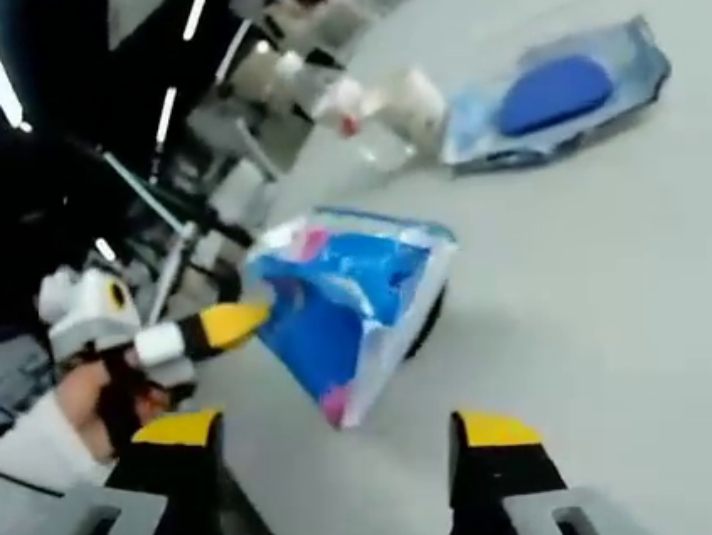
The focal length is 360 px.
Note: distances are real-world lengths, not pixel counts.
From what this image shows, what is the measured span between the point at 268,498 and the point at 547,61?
478 millimetres

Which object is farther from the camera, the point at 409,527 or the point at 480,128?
the point at 480,128

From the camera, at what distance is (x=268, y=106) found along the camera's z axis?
4.357 meters

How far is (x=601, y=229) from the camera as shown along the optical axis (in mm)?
170

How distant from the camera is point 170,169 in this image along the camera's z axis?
173.01 inches

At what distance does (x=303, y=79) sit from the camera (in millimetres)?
329

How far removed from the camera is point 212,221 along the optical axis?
2.753 feet

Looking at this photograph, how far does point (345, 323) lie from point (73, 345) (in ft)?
0.655

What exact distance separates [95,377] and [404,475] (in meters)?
0.223

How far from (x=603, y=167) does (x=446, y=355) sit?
0.525ft

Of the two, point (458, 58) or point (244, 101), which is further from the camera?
point (244, 101)

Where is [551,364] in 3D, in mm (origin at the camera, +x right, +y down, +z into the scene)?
(103, 51, 164)

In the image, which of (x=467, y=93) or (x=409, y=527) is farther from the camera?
(x=467, y=93)

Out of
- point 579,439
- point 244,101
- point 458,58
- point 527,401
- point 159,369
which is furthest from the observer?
point 244,101

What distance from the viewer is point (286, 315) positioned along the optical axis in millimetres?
229

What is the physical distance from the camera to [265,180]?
2.025 metres

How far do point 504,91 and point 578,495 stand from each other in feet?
1.031

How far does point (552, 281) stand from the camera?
0.185 meters

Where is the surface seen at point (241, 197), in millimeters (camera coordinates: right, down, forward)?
(-693, -425, 2076)

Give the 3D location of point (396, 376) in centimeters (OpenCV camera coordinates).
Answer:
(3.0, 7.9, 25.3)

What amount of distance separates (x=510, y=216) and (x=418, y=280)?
111mm

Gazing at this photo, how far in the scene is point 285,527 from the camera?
25.2cm

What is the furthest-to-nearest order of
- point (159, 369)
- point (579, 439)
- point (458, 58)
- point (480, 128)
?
1. point (458, 58)
2. point (480, 128)
3. point (159, 369)
4. point (579, 439)
